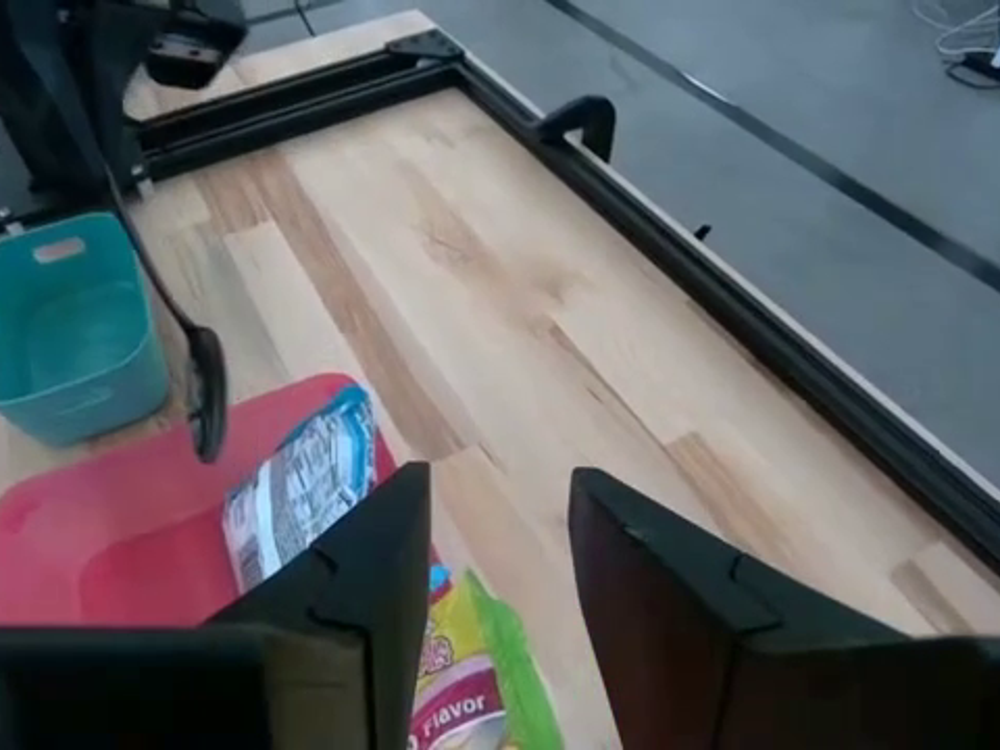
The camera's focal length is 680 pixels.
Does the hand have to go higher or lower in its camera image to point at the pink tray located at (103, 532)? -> down
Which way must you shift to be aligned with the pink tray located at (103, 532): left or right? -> left
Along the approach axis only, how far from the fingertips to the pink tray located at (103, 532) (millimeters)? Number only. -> 218
